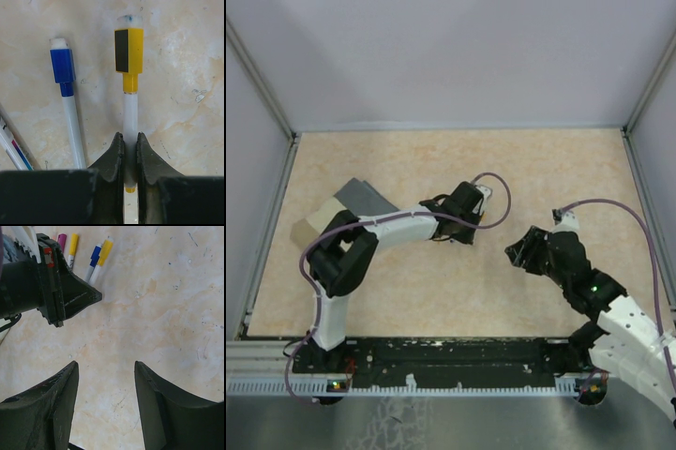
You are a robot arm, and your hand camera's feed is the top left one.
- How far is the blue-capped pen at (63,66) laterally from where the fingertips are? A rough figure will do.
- I'd say 5 cm left.
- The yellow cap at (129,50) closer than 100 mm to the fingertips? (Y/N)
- Y
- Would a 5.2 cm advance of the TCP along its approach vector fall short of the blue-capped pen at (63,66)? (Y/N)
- N
